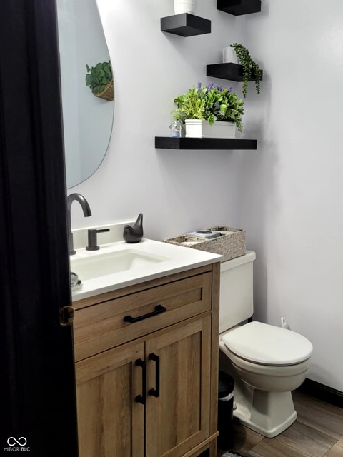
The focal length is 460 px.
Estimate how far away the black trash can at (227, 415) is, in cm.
215.6
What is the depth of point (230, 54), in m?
2.422
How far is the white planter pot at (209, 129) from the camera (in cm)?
219.3
